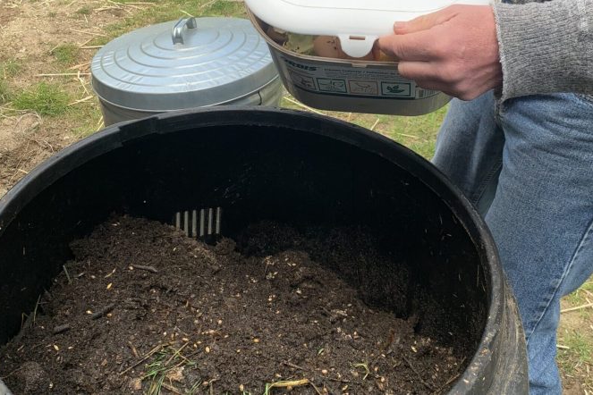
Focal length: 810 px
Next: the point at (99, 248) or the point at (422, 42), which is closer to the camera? the point at (422, 42)
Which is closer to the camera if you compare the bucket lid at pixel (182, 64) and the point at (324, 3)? the point at (324, 3)
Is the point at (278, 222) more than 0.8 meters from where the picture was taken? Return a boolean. true
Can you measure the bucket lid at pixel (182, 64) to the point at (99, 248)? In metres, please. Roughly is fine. 0.5 meters
